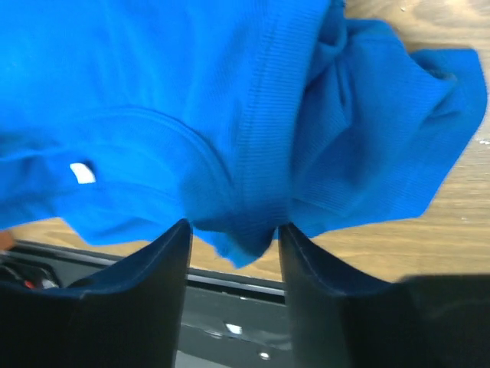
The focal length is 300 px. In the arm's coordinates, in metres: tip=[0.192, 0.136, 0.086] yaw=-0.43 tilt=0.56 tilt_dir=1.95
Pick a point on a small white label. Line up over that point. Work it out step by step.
Small white label: pixel (84, 174)
Where the gripper would land: (234, 225)
Offset right in the picture ≈ -0.130 m
Offset up in the picture ≈ -0.007 m (as if seen from straight overhead; perspective puts the point's pixel above the landing spot)
Picture right, in the arm's axes = (cos(yaw), sin(yaw)) = (cos(-0.43), sin(-0.43)) = (0.909, -0.417)
Picture up, in the arm's axes = (-sin(yaw), cos(yaw)) = (0.417, 0.909)
Move = offset right * picture right + offset up * picture up = -0.130 * (0.909, -0.417) + (-0.007) * (0.417, 0.909) = (-0.121, 0.048) m
New position = tip + move = (0.192, 0.136) + (-0.121, 0.048) = (0.071, 0.184) m
Length of the move = sqrt((-0.121)^2 + 0.048^2) = 0.130 m
Lined up to begin with (within 0.02 m)? 0.130 >= 0.02, so no
